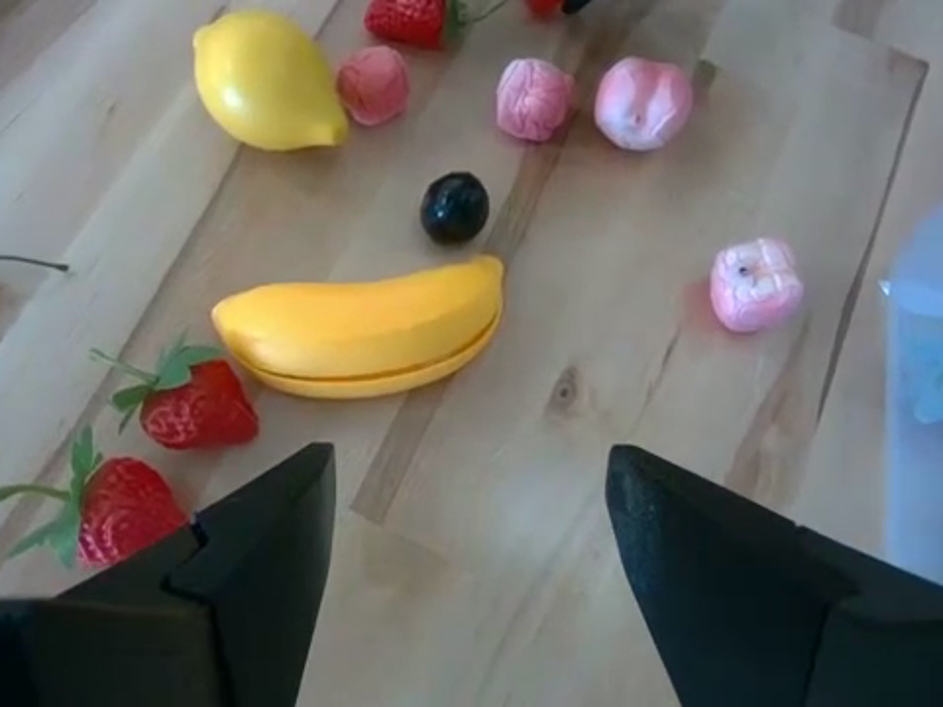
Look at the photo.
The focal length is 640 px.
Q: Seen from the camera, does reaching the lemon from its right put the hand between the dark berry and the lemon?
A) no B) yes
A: B
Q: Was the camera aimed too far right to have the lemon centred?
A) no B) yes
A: B
